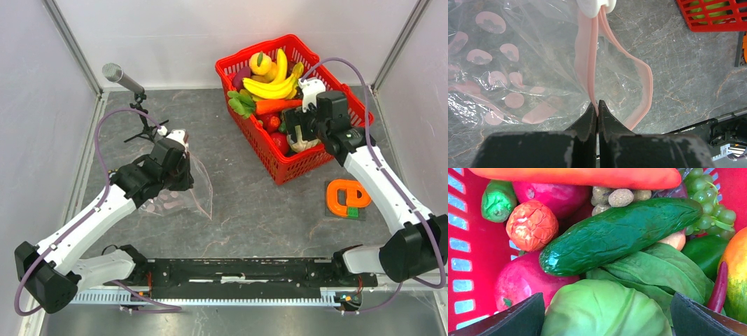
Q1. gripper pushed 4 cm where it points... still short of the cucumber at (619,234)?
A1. Yes.

